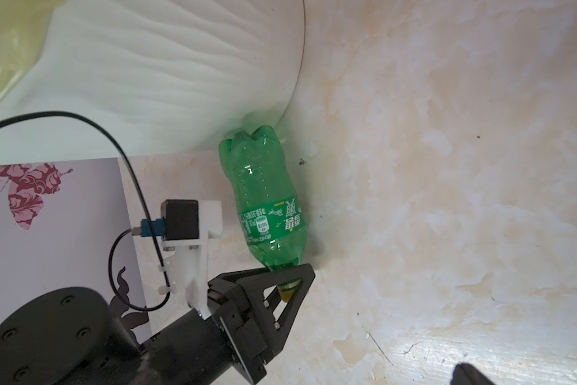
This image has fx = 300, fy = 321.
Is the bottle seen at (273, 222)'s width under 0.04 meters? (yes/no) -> No.
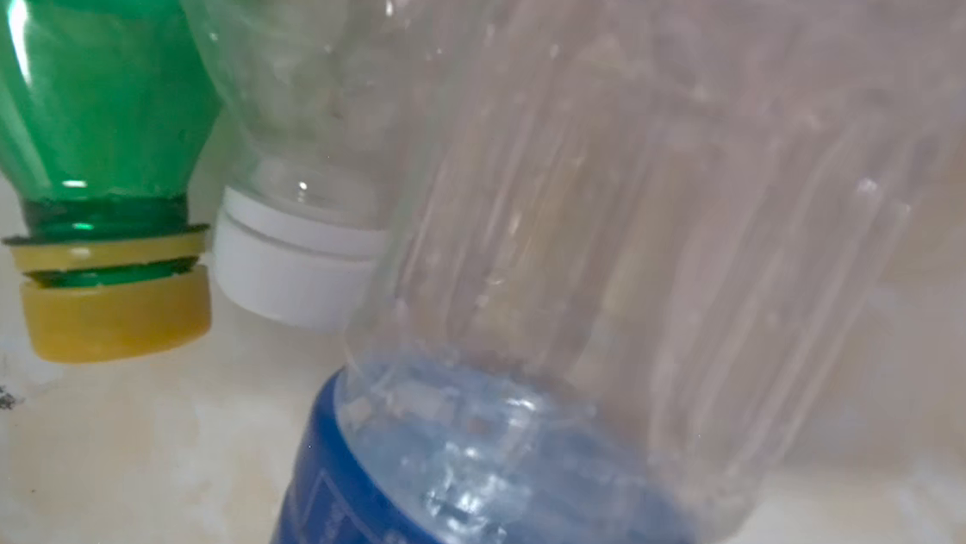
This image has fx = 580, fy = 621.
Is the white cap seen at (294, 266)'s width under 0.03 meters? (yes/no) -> Yes.
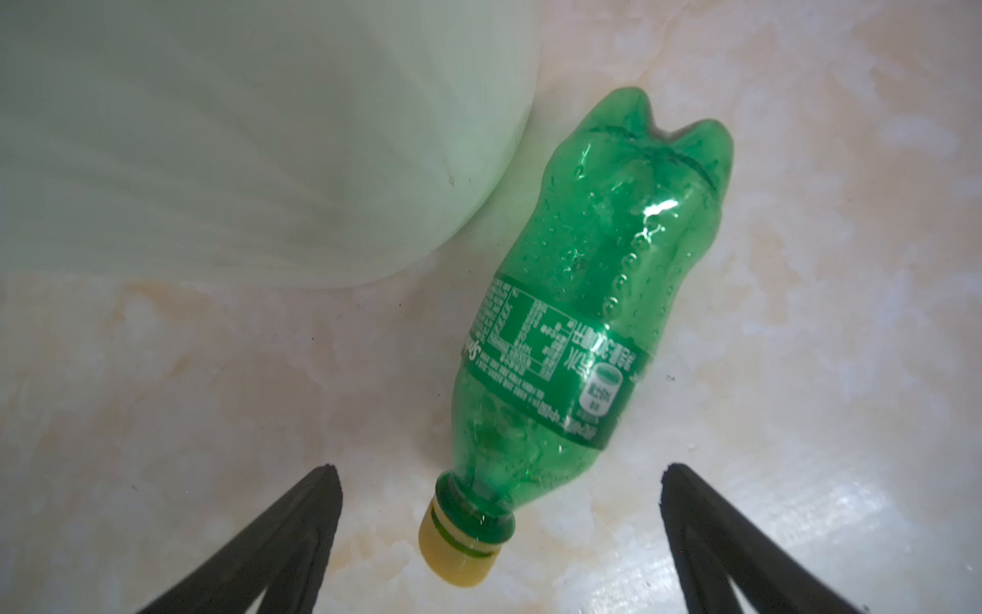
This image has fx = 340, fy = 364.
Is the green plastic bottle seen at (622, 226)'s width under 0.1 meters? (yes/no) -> Yes.
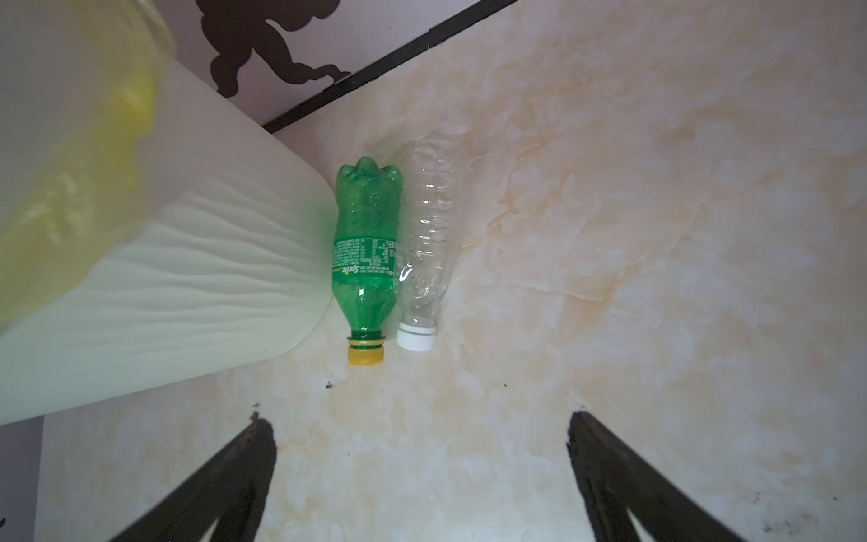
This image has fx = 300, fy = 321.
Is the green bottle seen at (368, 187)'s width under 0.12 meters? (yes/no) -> Yes.
